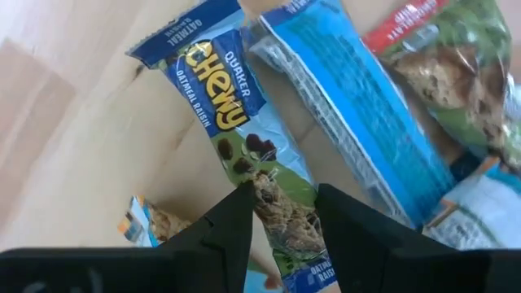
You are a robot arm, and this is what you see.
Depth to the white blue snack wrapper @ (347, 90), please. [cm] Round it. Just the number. 10
